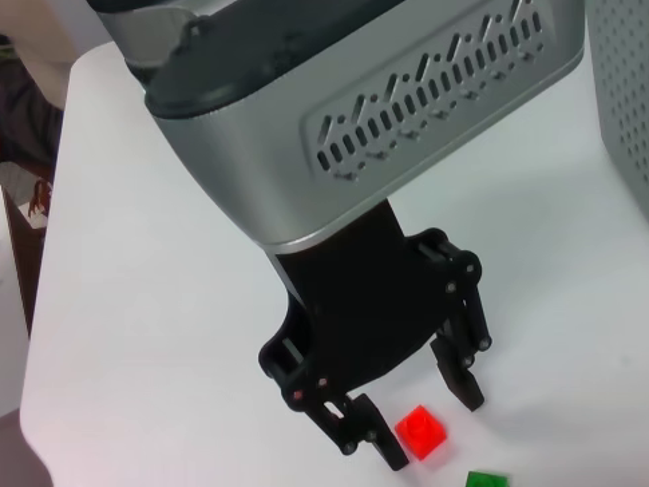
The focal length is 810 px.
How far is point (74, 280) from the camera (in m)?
0.480
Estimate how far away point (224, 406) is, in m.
0.383
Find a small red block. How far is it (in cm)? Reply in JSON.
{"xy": [422, 432], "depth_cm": 34.1}
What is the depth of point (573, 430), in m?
0.329
